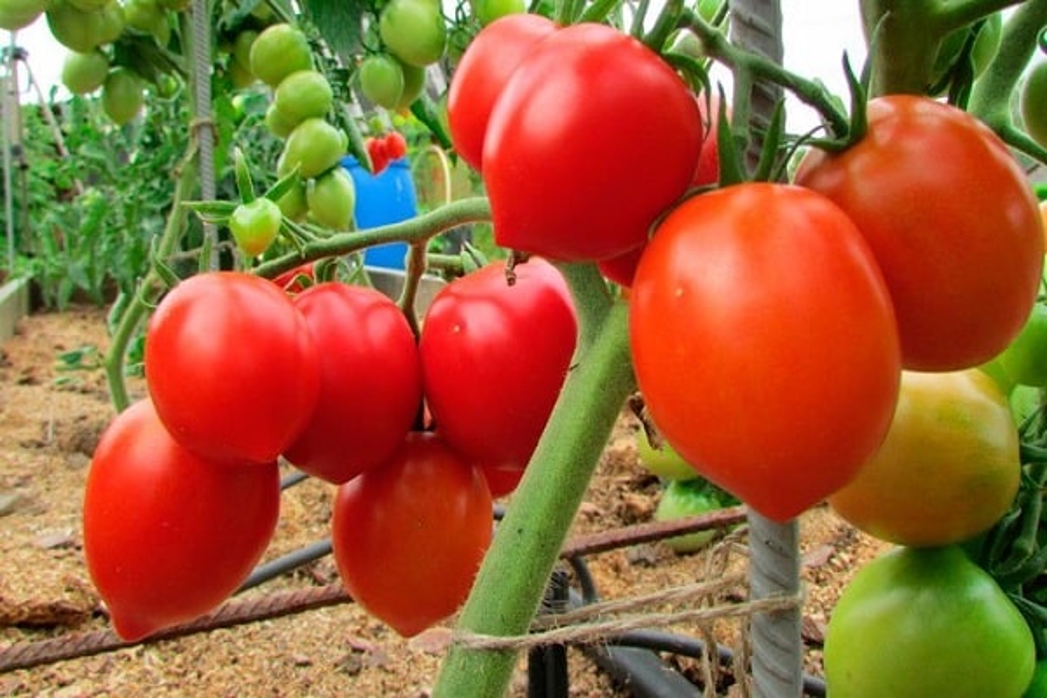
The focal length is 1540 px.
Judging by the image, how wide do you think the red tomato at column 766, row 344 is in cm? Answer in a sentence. The red tomato at column 766, row 344 measures 6.3 centimeters across.
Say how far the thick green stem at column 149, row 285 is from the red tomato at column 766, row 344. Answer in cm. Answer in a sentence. As the crow flies, the thick green stem at column 149, row 285 to the red tomato at column 766, row 344 is 43.1 centimeters.
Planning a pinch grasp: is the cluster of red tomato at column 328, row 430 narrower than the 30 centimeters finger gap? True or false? True.
